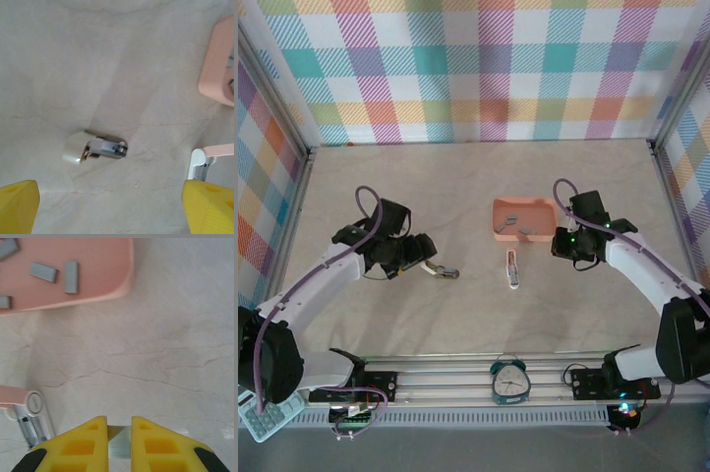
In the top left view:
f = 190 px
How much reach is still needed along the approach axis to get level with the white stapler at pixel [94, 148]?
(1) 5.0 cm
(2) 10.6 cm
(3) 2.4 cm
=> 2
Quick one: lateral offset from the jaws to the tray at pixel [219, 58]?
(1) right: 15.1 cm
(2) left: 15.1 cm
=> 1
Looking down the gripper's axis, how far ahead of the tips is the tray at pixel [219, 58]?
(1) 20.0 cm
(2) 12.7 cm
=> 1
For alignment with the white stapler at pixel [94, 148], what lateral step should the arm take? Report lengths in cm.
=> left: 1.6 cm
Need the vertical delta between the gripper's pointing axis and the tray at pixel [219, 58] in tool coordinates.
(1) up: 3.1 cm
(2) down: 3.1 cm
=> 1
